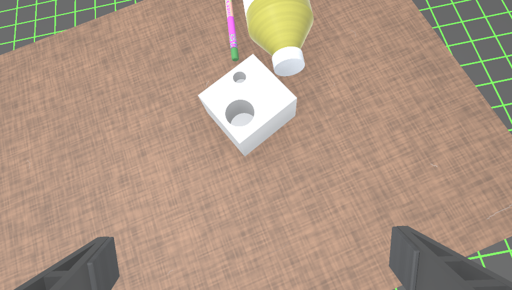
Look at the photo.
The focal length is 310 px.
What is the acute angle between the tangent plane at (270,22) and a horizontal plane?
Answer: 42°
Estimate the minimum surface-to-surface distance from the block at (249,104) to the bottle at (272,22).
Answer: 0.6 cm
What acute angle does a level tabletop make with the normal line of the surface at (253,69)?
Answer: 90°
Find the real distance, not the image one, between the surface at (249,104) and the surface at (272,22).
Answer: 7.9 cm
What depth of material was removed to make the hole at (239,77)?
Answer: 1.4 cm
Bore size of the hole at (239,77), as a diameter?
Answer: 1.2 cm
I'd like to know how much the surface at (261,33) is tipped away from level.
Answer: 67°
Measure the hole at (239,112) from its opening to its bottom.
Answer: 3.0 cm
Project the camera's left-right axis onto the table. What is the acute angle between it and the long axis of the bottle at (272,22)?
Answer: 82°
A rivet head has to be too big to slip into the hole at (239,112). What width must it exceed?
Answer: 2.7 cm
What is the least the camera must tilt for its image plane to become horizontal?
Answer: 19°
